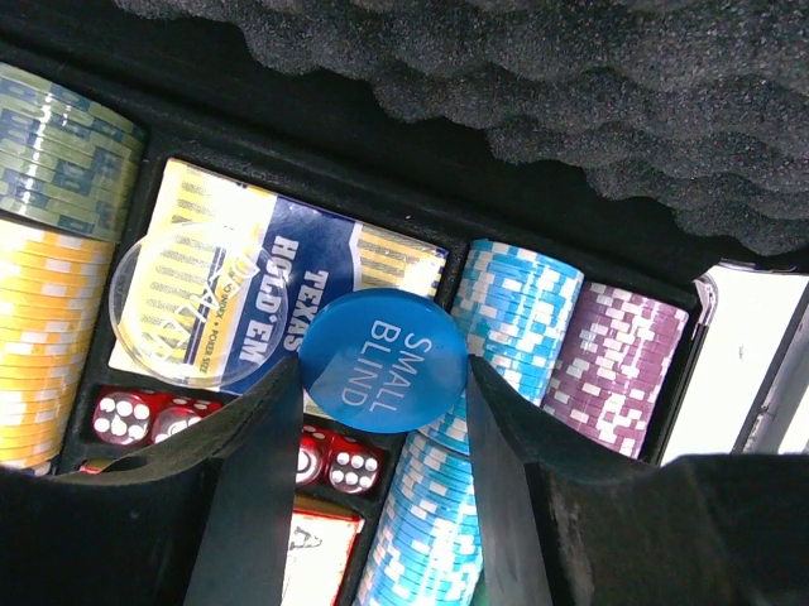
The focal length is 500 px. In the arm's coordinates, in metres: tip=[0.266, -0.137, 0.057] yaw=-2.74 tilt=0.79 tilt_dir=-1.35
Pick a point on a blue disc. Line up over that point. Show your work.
Blue disc: pixel (386, 357)
Going straight down, the gripper lands at: (387, 371)
Offset right in the image ≈ -0.002 m
Offset up in the image ≈ 0.005 m
Image right, in the arm's axes = (cos(yaw), sin(yaw)) = (cos(-2.74), sin(-2.74)) = (-0.920, -0.391)
Image up, in the arm's axes = (-sin(yaw), cos(yaw)) = (0.391, -0.920)
Move = offset right * image right + offset up * image up = -0.002 * (-0.920, -0.391) + 0.005 * (0.391, -0.920) = (0.004, -0.004) m
Goal = tip + move = (0.266, -0.137) + (0.004, -0.004) = (0.270, -0.141) m
Distance to move = sqrt(0.004^2 + (-0.004)^2) = 0.006 m
Lined up already (within 0.02 m)? 0.006 < 0.02, so yes
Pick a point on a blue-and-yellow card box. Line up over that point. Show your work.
Blue-and-yellow card box: pixel (322, 272)
Going straight down, the gripper lands at: (387, 371)
Offset right in the image ≈ -0.018 m
Offset up in the image ≈ 0.029 m
Image right, in the arm's axes = (cos(yaw), sin(yaw)) = (cos(-2.74), sin(-2.74)) = (-0.920, -0.391)
Image up, in the arm's axes = (-sin(yaw), cos(yaw)) = (0.391, -0.920)
Move = offset right * image right + offset up * image up = -0.018 * (-0.920, -0.391) + 0.029 * (0.391, -0.920) = (0.028, -0.020) m
Goal = tip + move = (0.266, -0.137) + (0.028, -0.020) = (0.294, -0.157) m
Distance to move = sqrt(0.028^2 + (-0.020)^2) = 0.034 m
Lined up already (within 0.02 m)? 0.034 >= 0.02, so no
